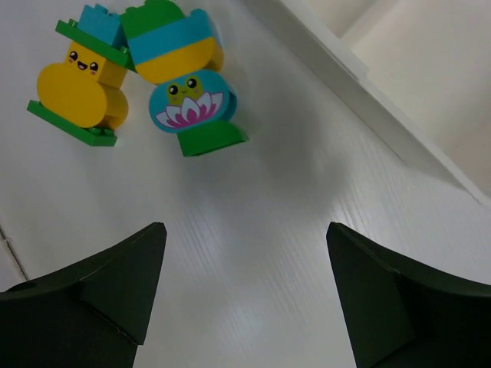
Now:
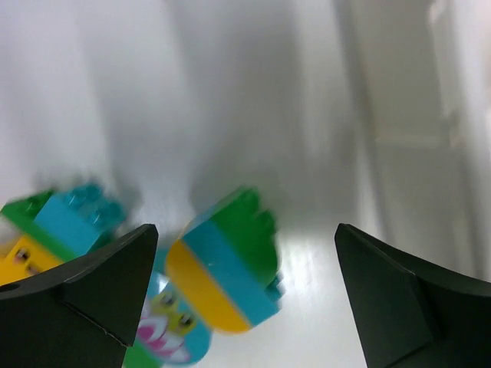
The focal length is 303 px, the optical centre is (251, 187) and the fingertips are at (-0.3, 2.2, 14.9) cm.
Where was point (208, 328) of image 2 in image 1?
[206, 67]
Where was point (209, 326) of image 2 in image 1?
[203, 67]
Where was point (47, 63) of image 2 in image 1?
out of view
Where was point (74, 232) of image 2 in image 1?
[102, 28]
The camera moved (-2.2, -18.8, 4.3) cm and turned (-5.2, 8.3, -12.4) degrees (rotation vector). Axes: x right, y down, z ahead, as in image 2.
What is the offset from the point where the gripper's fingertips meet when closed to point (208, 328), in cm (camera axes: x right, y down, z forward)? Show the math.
Match in image 1: (206, 67)
Lens distortion: small
With the camera's turn undone = (206, 67) rotated by (5.2, -8.3, 12.4) degrees = (189, 18)
Shift in y = 18 - 328 = -310 px
Pixels from centre = 18 - 187 = -169 px
Depth = (focal length * move down - pixels from centre * move ahead) / shift = (303 * (-18.8) - (-169) * 4.3) / (-310) = (-5696.4 - (-726.7)) / (-310) = -4969.7 / (-310) = 16.0 cm
Right of the camera = (x - centre x) * depth / focal length = (208 - 251) * 16.0 / 303 = -2.3 cm
Down from the camera = (y - centre y) * depth / focal length = (328 - 187) * 16.0 / 303 = 7.4 cm
From the fingertips = (right, down, depth) - fingertips = (-2.3, 7.4, 16.0) - (-0.3, 2.2, 14.9) = (-2.0, 5.2, 1.1) cm
Is that point where the fingertips would close? no
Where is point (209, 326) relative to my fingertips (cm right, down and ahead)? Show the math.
Match in image 1: (203, 67)
Lens distortion: small
With the camera's turn undone = (203, 67) rotated by (5.2, -8.3, 12.4) degrees = (186, 17)
Shift in y = 17 - 326 = -309 px
Pixels from centre = 17 - 187 = -170 px
Depth = (focal length * move down - pixels from centre * move ahead) / shift = (303 * (-18.8) - (-170) * 4.3) / (-309) = (-5696.4 - (-731)) / (-309) = -4965.4 / (-309) = 16.1 cm
Right of the camera = (x - centre x) * depth / focal length = (209 - 251) * 16.1 / 303 = -2.2 cm
Down from the camera = (y - centre y) * depth / focal length = (326 - 187) * 16.1 / 303 = 7.4 cm
From the fingertips = (right, down, depth) - fingertips = (-2.2, 7.4, 16.1) - (-0.3, 2.2, 14.9) = (-1.9, 5.2, 1.2) cm
Is that point where the fingertips would close? no
